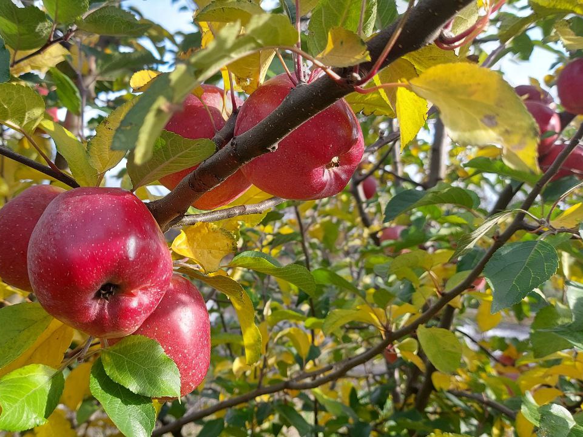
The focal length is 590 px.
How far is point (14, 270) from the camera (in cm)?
36.3
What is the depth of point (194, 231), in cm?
38.0
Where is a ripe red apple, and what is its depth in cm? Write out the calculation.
Location: (99, 262)
Edge pixels: (71, 190), (127, 334)
Size in the image = √((127 - 71)² + (334 - 190)²) = 155 px
Physical size ≈ 8.1 cm
Distance = focal length × physical size / size in the image = 590 × 8.1 / 155 = 30.8 cm
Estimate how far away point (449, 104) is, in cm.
22.8
